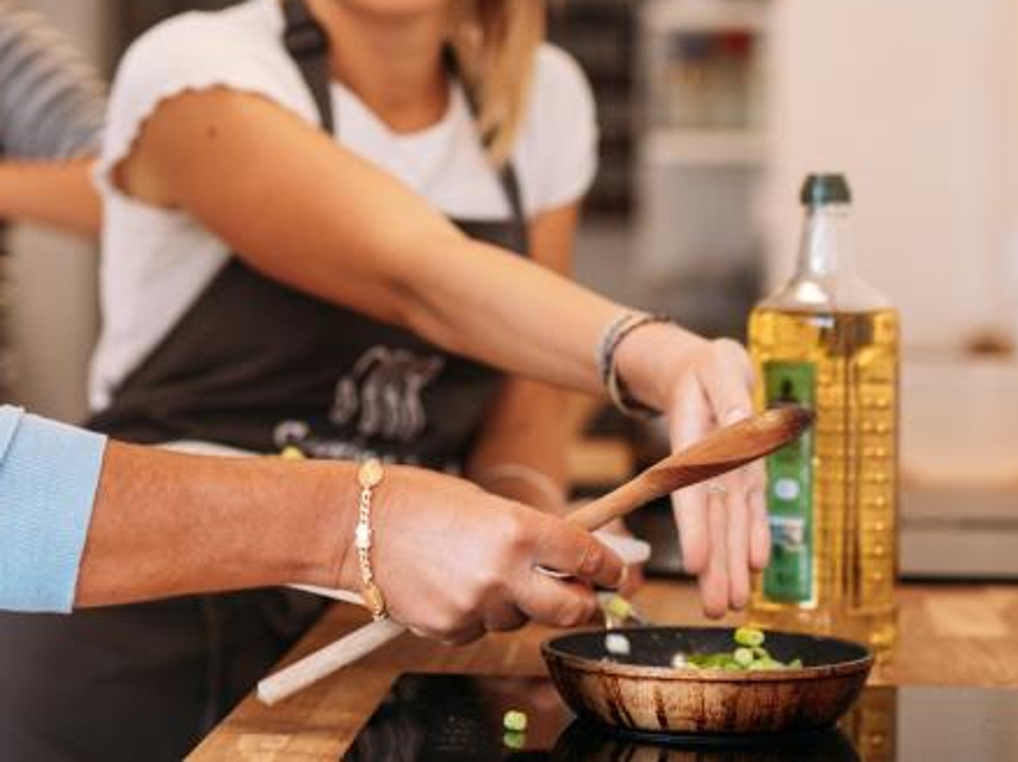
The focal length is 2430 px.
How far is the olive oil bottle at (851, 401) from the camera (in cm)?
169.5
